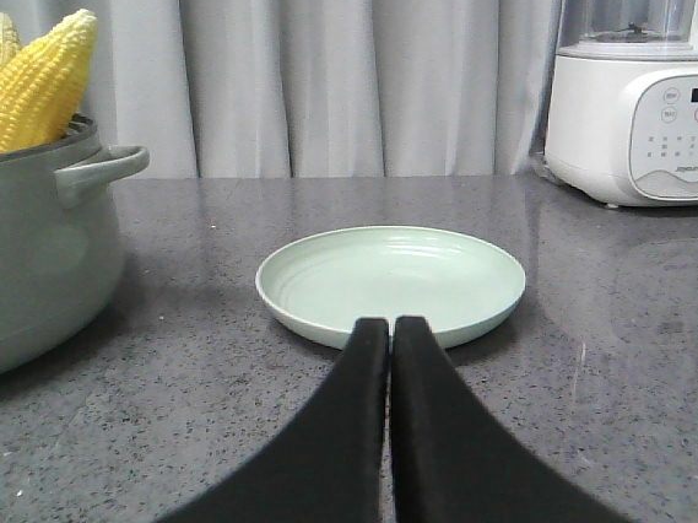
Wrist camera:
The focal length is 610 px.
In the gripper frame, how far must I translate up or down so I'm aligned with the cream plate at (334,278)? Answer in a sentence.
Shift 5.8 inches down.

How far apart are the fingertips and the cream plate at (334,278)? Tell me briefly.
About 14.0 inches.

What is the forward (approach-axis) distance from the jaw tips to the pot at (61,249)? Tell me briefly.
8.9 inches ahead.

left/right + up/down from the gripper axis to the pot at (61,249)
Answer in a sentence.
You'd move 7.5 inches left and 3.1 inches down.

